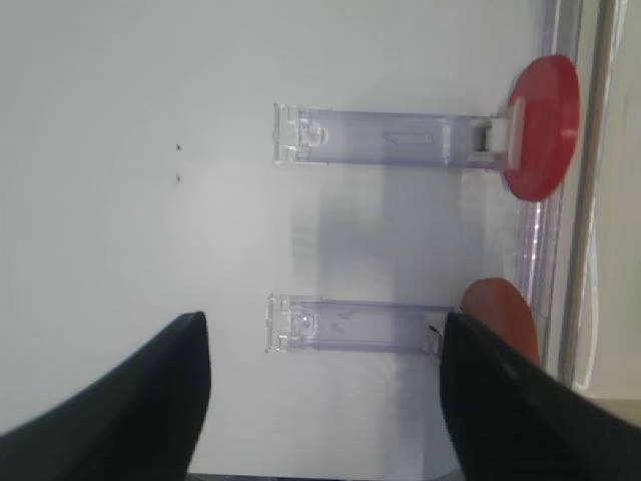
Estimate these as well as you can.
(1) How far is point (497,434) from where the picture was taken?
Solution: 8.6 centimeters
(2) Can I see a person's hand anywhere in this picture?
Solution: No, there is no person's hand in view.
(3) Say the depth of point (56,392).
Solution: 34.0 centimeters
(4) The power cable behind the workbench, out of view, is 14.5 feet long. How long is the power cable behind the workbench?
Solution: The power cable is 14.5 feet long.
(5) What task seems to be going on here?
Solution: The robot seems to be reaching for the lower red piece on a clear plastic strip.
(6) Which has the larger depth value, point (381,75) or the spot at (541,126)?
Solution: point (381,75)
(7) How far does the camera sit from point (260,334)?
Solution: 33.6 centimeters
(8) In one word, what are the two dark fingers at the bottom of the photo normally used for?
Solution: Gripping
